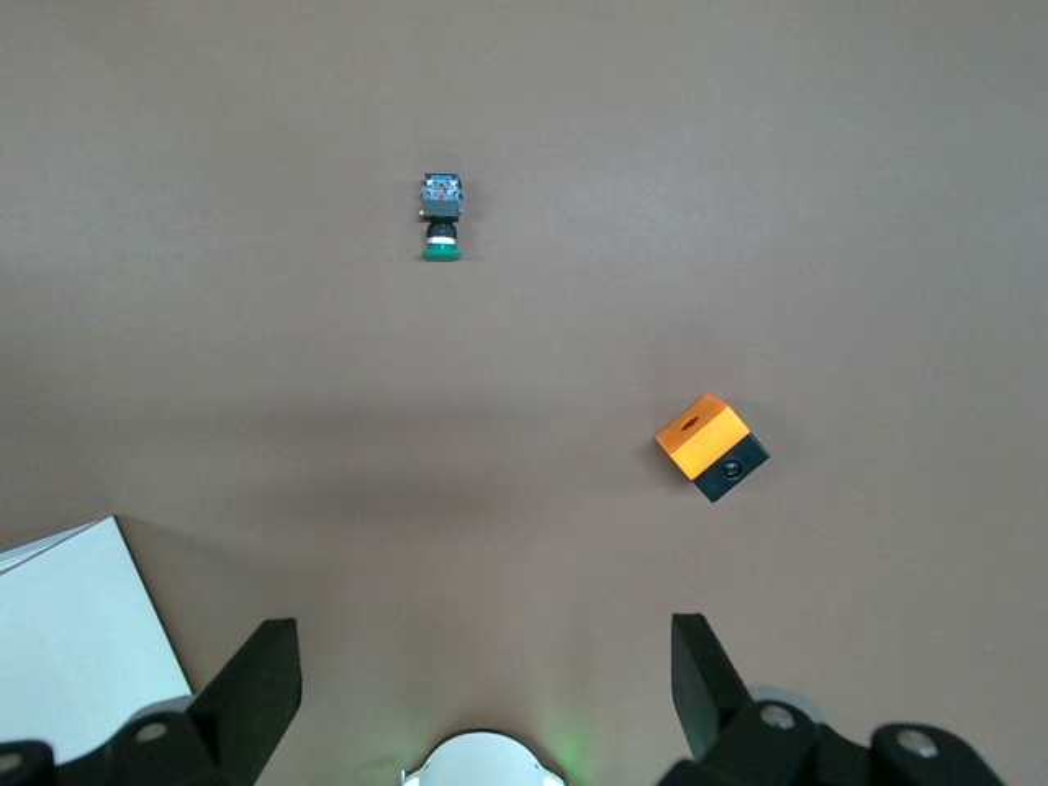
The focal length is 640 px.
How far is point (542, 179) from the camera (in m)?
0.62
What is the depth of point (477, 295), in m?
0.64
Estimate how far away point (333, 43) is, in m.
0.60
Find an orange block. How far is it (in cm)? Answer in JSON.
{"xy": [696, 441], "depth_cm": 58.8}
